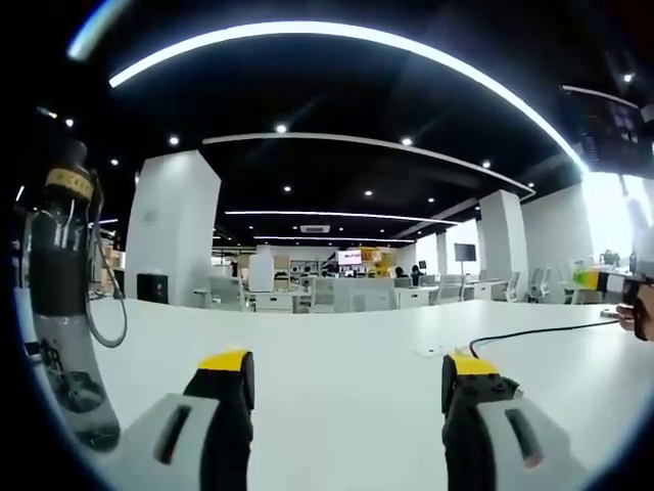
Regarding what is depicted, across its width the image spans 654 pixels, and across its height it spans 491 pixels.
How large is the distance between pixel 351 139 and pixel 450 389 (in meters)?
2.824

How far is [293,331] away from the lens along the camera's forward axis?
598mm

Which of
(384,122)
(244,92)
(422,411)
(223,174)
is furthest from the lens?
(223,174)

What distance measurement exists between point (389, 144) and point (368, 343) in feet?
8.830

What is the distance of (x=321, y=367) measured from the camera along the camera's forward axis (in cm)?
33.7

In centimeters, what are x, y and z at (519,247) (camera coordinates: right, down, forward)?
(343.7, -8.5, 318.8)

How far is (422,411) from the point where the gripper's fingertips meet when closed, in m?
0.172

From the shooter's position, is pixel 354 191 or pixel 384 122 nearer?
pixel 384 122

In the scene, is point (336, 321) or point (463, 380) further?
point (336, 321)

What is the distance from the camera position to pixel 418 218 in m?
5.405

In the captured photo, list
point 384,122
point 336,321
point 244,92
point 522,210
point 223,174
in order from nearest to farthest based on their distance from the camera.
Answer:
point 336,321 → point 244,92 → point 384,122 → point 223,174 → point 522,210

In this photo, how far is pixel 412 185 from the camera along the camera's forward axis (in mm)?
4093

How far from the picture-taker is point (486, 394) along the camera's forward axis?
0.062m

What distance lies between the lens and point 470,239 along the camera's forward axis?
5.306m

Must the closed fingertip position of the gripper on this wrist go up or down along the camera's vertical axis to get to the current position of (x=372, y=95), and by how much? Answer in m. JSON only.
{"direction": "up", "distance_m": 1.829}

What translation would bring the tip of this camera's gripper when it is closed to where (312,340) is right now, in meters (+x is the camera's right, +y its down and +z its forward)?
(-0.079, 0.175, 0.389)

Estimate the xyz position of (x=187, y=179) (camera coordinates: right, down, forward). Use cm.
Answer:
(-191.1, -87.6, 200.7)

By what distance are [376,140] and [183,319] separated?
9.004 feet

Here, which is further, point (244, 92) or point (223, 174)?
point (223, 174)

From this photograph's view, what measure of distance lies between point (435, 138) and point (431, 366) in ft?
10.508

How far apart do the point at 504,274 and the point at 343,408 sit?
4.305 meters

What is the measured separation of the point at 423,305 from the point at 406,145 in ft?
6.811

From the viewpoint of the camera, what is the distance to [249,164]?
10.545 ft

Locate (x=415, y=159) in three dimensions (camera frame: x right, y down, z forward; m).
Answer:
(1.182, -1.530, 3.211)

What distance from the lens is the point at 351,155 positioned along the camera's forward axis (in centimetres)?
319.5

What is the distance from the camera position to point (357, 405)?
0.213 meters

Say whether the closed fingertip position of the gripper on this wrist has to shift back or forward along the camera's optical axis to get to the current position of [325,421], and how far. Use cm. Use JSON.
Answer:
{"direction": "forward", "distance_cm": 5.3}
